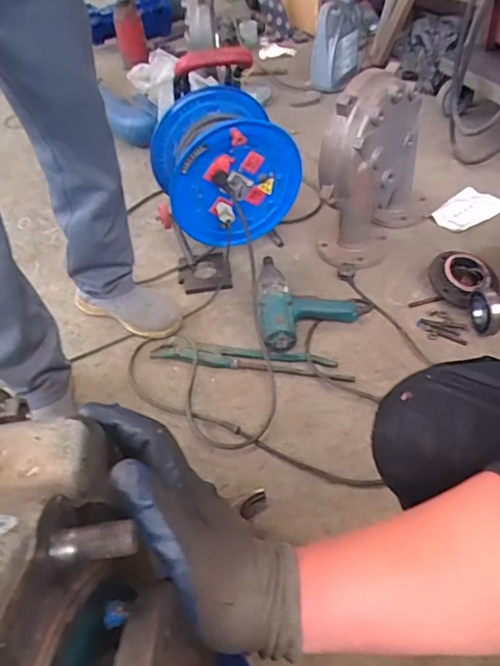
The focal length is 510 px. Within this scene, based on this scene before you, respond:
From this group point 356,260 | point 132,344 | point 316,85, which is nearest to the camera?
point 132,344

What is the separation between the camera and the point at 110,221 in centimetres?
98.3

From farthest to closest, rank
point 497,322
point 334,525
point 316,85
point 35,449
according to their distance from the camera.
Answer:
point 316,85, point 497,322, point 334,525, point 35,449

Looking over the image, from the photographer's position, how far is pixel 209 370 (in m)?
1.040

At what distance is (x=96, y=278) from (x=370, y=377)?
0.593 meters

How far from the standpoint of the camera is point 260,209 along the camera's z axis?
1189mm

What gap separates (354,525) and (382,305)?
50.9 cm

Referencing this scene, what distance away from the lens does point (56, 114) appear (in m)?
0.825

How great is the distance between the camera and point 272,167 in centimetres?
112.5

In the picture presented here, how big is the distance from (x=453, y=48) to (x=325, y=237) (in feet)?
4.913

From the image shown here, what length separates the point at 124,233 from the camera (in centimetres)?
103.9

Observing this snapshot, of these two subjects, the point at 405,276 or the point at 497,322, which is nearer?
the point at 497,322

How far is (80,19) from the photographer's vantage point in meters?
0.743

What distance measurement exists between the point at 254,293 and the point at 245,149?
30.7 cm

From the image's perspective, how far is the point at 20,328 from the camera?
84.9 centimetres

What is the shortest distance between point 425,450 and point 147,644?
11.46 inches

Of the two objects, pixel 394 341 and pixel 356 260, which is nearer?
pixel 394 341

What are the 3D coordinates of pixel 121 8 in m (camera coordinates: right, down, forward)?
(-0.516, -1.300, 2.060)

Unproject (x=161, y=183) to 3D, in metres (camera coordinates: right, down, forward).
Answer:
(-0.212, -0.358, 1.228)

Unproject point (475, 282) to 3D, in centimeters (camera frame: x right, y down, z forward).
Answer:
(49.9, -11.2, 113.2)

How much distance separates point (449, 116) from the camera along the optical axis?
1.808 m

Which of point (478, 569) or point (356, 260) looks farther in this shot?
point (356, 260)

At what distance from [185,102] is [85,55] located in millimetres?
369
